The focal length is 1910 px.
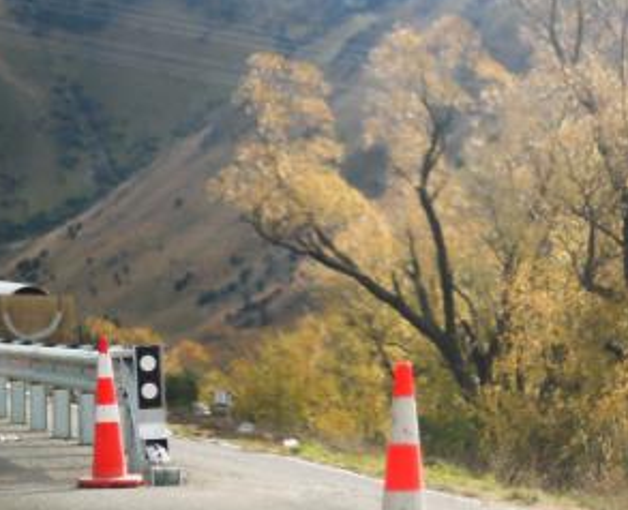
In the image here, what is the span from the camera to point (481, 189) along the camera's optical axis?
4061cm

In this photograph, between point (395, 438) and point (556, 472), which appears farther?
point (556, 472)

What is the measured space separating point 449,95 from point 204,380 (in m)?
16.0

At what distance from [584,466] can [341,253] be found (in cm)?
2044

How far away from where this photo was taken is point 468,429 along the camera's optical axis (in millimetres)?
39037

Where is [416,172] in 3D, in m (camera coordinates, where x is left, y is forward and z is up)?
(-2.27, 42.20, 1.82)

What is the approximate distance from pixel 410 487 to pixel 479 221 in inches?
1334

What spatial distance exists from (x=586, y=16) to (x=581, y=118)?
11.1 ft

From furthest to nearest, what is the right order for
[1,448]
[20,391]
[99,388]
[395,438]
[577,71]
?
[577,71] > [20,391] > [1,448] > [99,388] > [395,438]

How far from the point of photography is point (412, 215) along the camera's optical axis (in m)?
43.4

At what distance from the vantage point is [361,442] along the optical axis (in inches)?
989

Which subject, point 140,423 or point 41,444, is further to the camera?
point 41,444

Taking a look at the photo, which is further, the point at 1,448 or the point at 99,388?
the point at 1,448

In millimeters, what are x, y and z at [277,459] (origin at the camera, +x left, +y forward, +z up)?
(334, 17513, -1863)

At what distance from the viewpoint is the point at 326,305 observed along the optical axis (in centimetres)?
4683

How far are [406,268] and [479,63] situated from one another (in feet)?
16.3

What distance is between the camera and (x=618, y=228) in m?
38.0

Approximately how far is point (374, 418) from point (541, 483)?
2522cm

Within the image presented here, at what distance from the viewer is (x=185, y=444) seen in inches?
757

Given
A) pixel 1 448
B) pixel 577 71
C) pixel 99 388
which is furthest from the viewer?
pixel 577 71

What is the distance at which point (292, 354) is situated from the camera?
55.0m

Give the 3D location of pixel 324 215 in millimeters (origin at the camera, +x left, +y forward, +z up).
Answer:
(-236, 42143, 876)

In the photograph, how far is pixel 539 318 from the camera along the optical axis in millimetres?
38277
